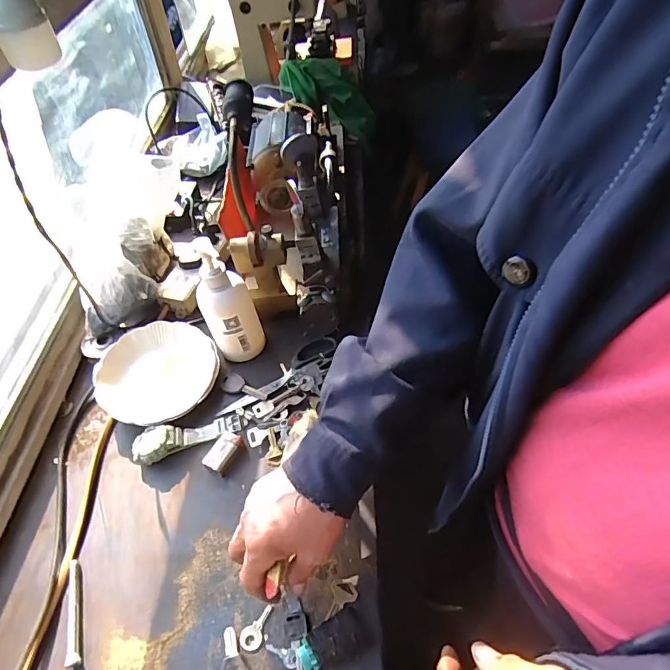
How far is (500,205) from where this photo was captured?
0.930 feet

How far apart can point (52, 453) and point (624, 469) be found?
22.55 inches

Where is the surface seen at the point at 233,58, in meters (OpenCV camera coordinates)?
(-0.219, -0.593, 1.032)

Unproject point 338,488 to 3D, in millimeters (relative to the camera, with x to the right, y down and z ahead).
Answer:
(3, 124, 386)

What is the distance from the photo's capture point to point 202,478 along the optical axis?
1.708 feet

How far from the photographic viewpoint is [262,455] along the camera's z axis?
0.535 m

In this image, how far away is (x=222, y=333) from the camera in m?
0.583

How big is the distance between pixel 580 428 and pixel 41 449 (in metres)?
0.560

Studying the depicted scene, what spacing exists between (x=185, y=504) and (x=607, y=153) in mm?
479

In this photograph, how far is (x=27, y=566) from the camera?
18.73 inches

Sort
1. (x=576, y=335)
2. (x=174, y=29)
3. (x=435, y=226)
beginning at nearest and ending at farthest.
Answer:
1. (x=576, y=335)
2. (x=435, y=226)
3. (x=174, y=29)

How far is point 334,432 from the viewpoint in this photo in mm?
396

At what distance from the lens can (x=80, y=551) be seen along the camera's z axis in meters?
0.484

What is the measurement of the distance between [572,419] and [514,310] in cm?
7.9

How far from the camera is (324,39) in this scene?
89.6 centimetres

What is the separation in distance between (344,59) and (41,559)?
35.81 inches

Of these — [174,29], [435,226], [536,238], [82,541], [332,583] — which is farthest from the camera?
[174,29]

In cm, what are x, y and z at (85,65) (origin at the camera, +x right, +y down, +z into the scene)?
(-33.9, -36.6, 65.3)

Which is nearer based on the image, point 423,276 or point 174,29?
point 423,276

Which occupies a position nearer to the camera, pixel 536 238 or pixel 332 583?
pixel 536 238

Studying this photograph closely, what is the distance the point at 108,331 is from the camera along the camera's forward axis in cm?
63.4

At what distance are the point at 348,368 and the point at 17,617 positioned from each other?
0.390 metres
